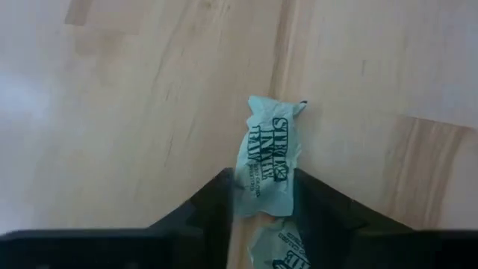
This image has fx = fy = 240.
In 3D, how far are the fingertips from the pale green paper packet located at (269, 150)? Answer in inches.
0.7 in
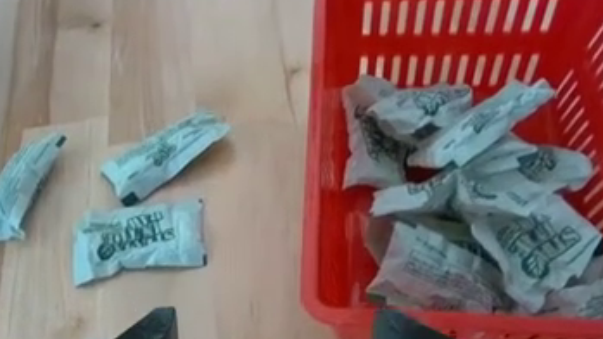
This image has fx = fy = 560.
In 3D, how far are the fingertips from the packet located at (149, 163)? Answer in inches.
5.8 in
